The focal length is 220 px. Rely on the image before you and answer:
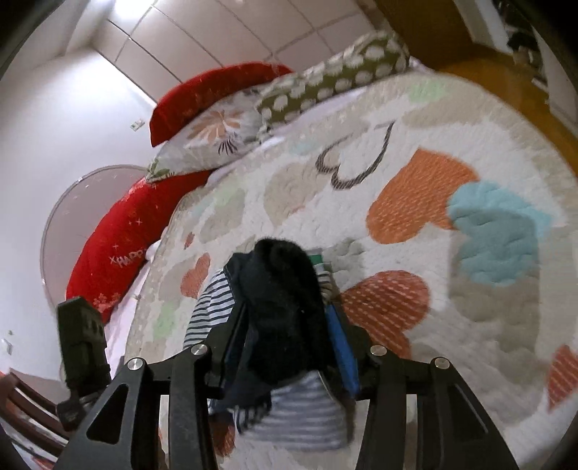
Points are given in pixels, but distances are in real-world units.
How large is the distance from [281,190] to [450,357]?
298 mm

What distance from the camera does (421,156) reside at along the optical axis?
0.594 ft

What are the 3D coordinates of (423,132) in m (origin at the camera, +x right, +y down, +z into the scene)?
(0.158, -0.133, 0.192)

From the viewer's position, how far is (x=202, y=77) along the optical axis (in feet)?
1.801

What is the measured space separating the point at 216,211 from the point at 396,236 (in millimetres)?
353

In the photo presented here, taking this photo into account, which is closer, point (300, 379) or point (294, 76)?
point (300, 379)

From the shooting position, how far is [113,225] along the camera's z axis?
0.625 metres

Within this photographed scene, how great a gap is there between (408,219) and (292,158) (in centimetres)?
25.4

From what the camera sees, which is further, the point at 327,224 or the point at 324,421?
the point at 327,224

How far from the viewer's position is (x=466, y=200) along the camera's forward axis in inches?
5.18

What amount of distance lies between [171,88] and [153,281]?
221.9 centimetres

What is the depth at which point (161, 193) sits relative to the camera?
0.641 meters

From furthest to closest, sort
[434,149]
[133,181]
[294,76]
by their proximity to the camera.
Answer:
[133,181], [294,76], [434,149]

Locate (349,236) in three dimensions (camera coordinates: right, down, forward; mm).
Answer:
(60, -12, 201)

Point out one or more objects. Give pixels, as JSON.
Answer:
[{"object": "navy cloth", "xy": [282, 310]}]

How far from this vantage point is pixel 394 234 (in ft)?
0.555

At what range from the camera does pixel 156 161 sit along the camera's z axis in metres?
0.606

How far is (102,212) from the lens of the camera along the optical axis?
126.0cm
